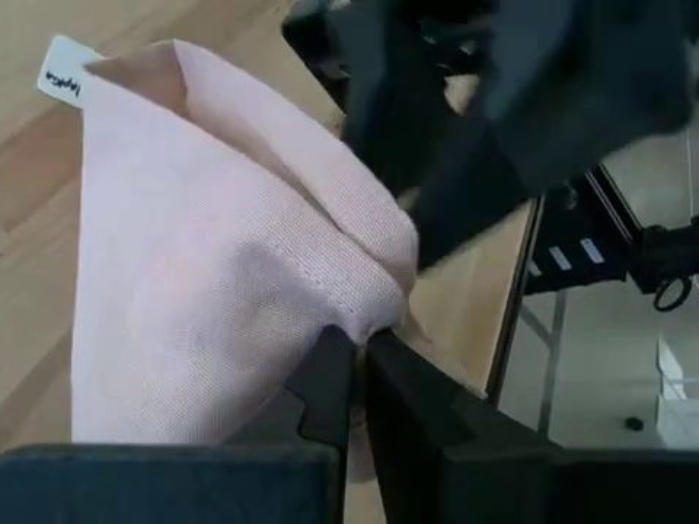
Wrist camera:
Quick one: depth of the surface at [605, 414] (centimetres)? A rough figure will do. Leave out the unit. -> 242
The surface at [34, 156] is how far from the camera (centimetres)? A rough figure will do. Leave out the unit. -> 20
Check whether the distance from the camera to the napkin at [340, 315] exceeds 4.7 centimetres. Reply YES or NO. -> YES
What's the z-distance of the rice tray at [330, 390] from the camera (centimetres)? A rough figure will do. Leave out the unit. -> no rice tray visible
